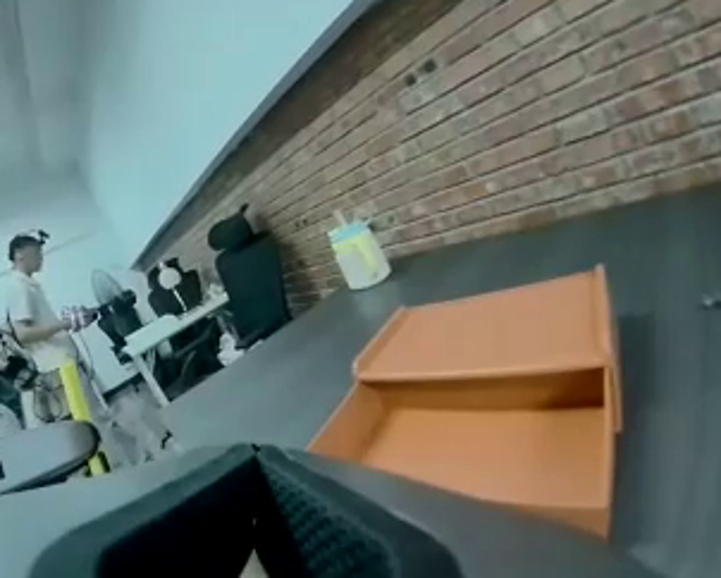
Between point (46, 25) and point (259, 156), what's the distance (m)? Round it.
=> 2.0 m
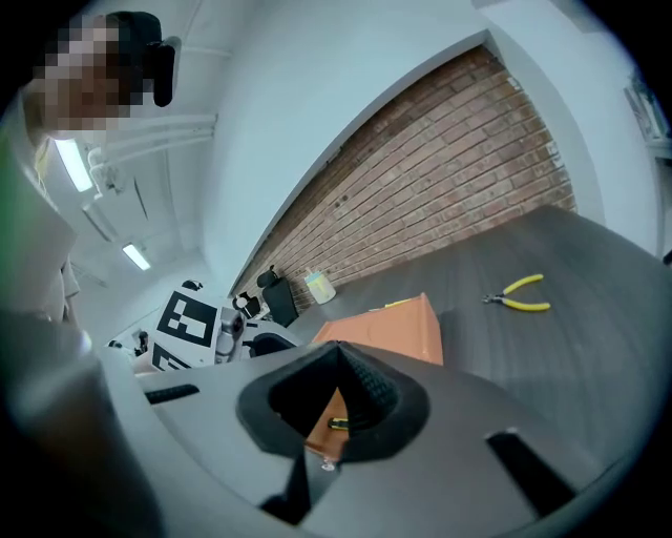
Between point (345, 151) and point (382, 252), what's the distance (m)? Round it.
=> 0.6 m
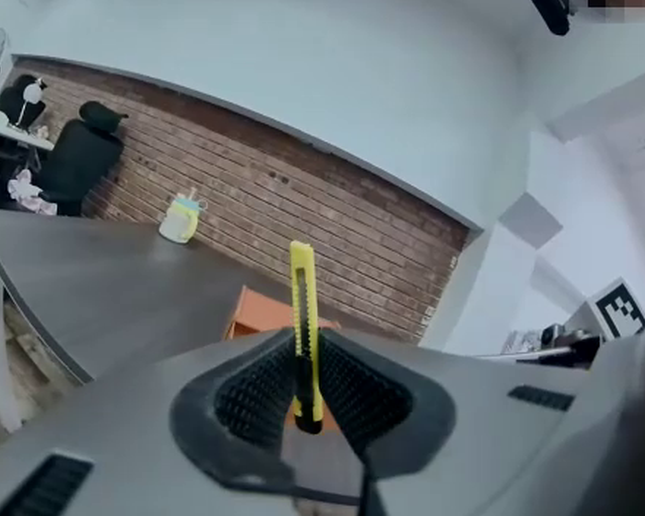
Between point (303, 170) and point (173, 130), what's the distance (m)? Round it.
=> 0.8 m
